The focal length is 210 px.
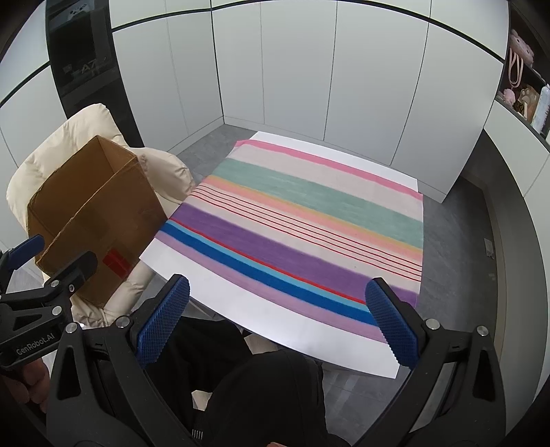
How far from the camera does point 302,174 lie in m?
0.529

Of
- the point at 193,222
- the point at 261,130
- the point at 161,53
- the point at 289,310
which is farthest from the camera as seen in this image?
the point at 261,130

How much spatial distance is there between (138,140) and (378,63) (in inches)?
56.44

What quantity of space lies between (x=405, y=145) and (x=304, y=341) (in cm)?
116.5

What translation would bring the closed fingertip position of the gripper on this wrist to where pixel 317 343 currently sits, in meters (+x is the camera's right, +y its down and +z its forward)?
(0.064, 0.163, 0.156)

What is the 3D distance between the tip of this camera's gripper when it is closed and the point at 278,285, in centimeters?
23.5

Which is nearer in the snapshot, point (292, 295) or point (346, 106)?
point (292, 295)

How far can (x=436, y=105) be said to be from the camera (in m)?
0.730

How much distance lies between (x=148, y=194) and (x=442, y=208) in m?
1.497

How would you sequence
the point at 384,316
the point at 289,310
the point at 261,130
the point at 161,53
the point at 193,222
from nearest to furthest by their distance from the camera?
the point at 384,316 → the point at 289,310 → the point at 193,222 → the point at 161,53 → the point at 261,130

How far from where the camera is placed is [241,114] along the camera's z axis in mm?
1504

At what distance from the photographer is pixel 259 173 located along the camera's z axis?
532 mm

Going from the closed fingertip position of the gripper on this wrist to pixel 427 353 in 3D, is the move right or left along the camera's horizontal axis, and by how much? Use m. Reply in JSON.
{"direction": "right", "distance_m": 0.050}

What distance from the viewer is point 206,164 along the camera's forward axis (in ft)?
4.287

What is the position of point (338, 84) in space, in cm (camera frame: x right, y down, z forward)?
(35.0, -73.6, 97.5)

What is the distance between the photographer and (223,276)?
0.360 metres

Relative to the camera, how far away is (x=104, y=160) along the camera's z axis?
0.448 meters

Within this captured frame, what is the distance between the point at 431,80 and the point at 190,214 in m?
1.176

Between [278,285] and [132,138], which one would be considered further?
[132,138]

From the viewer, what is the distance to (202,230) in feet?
1.384

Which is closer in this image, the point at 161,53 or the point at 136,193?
the point at 136,193

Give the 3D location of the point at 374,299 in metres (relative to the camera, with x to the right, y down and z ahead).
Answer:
(0.050, 0.042, 0.094)

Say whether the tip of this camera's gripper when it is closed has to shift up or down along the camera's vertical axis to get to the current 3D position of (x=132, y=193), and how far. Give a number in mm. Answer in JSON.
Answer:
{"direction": "up", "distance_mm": 81}

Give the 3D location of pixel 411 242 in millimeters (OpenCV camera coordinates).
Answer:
(300, 57, 397)

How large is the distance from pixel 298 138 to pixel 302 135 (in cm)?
4.0

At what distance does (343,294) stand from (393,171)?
0.413 m

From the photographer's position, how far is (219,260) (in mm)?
380
